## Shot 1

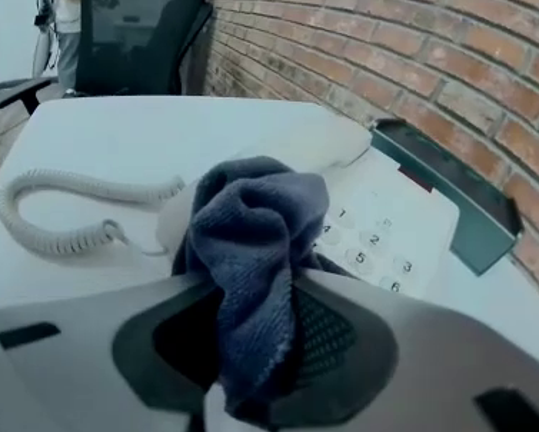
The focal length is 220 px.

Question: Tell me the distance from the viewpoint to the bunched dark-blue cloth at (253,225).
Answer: 91 millimetres

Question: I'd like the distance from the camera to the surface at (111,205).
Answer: 161 millimetres

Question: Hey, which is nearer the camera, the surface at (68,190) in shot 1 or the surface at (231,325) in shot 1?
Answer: the surface at (231,325) in shot 1

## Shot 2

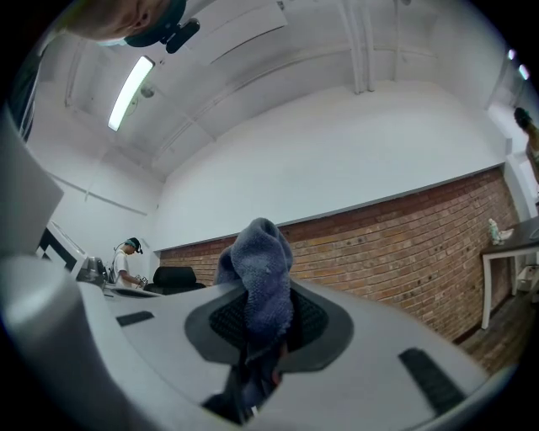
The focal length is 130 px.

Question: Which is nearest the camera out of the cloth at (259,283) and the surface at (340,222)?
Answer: the cloth at (259,283)

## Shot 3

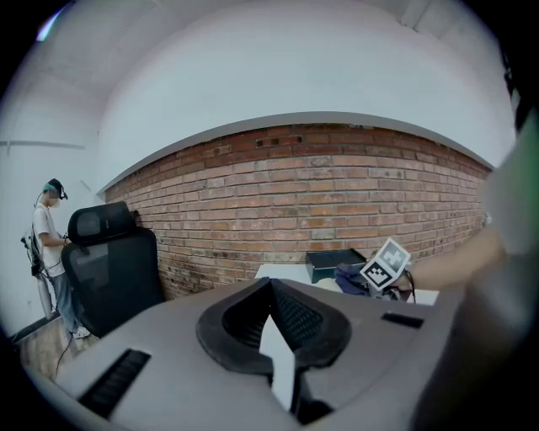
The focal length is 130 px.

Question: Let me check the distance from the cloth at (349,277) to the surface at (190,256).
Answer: 919 millimetres

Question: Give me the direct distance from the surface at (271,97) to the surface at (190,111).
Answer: 425 millimetres

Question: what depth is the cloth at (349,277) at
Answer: 324 millimetres

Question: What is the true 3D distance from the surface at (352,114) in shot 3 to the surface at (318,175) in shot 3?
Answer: 306 millimetres

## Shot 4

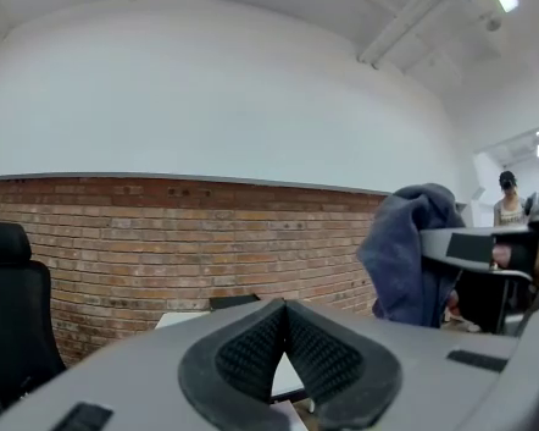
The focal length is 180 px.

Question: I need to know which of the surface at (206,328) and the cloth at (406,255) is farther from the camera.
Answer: the cloth at (406,255)

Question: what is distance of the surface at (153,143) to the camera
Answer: 792 millimetres

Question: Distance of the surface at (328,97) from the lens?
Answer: 1133 millimetres

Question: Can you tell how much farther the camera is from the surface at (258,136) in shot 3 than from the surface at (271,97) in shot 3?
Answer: 174 millimetres

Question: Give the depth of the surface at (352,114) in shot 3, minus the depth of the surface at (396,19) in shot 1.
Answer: 99 millimetres

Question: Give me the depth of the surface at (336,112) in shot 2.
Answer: 1038 millimetres

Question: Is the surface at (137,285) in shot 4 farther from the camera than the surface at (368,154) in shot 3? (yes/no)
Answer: yes

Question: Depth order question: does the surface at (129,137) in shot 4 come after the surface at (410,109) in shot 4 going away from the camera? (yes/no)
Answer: no

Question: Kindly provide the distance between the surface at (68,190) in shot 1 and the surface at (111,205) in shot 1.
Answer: 49 millimetres

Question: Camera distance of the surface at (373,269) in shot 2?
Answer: 709 millimetres

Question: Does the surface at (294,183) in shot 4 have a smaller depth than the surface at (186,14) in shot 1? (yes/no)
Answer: no

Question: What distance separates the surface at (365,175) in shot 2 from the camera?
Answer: 782 millimetres

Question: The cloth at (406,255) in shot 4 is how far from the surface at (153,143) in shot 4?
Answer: 1028 millimetres

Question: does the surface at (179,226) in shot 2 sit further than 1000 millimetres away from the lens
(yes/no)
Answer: yes

